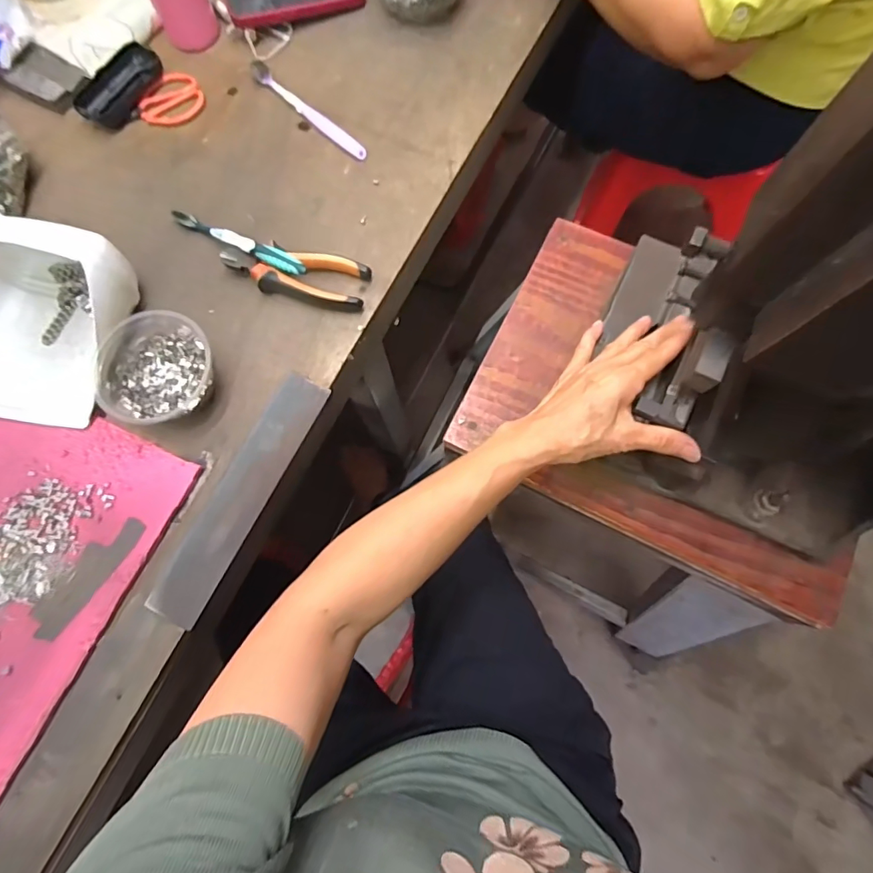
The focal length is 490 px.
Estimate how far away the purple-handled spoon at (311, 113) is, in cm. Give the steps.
Edge pixels: (251, 64), (364, 160)
True size across the view ~ 17.2 cm
Size in the image = sqrt((364 - 251)**2 + (160 - 64)**2) = 148 px
Depth = focal length * true size / size in the image = 490 * 17.2 / 148 = 56.9 cm
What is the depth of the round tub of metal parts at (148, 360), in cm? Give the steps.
Edge pixels: (96, 368), (213, 368)
True size across the view ~ 11.2 cm
Size in the image = 213 - 96 = 117 px
Depth = focal length * true size / size in the image = 490 * 11.2 / 117 = 46.9 cm
